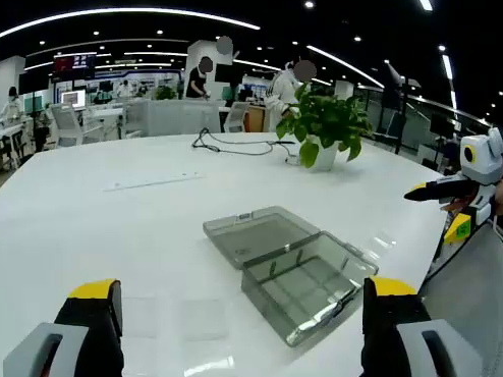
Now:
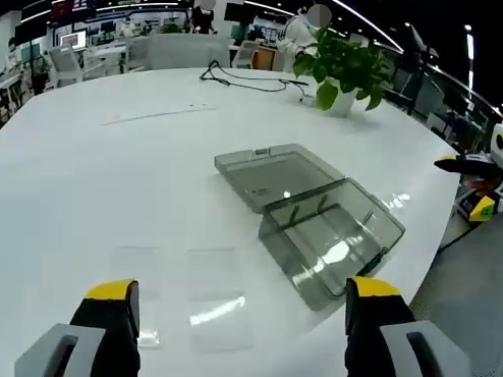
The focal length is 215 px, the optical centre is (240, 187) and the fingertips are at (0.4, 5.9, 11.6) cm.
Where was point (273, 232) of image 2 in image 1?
[252, 286]
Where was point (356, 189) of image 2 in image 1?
[331, 240]
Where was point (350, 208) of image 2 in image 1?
[328, 257]
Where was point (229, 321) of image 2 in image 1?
[215, 358]
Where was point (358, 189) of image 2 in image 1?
[333, 239]
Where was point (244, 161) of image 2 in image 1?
[230, 225]
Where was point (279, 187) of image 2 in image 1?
[260, 247]
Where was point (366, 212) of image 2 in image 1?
[342, 259]
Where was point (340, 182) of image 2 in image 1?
[315, 236]
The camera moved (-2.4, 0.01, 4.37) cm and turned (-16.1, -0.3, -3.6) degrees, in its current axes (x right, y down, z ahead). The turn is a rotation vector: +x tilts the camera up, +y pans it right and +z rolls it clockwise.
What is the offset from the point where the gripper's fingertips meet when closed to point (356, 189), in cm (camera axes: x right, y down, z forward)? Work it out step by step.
Match in image 1: (331, 240)
Lens distortion: too large to triangulate
Depth by eye ≈ 26.8 cm
Right of the camera ≈ 16.2 cm
Down from the camera ≈ 0.2 cm
From the fingertips = (right, down, depth) - fingertips = (16.2, 0.2, 26.8) - (0.4, 5.9, 11.6) = (15.8, -5.7, 15.2) cm
Would the fingertips close on that exact spot? no
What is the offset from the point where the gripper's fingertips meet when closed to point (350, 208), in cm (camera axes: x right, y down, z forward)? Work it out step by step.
Match in image 1: (328, 257)
Lens distortion: too large to triangulate
Depth by eye ≈ 28.3 cm
Right of the camera ≈ 16.1 cm
Down from the camera ≈ 3.1 cm
From the fingertips = (right, down, depth) - fingertips = (16.1, 3.1, 28.3) - (0.4, 5.9, 11.6) = (15.7, -2.8, 16.7) cm
Would the fingertips close on that exact spot? no
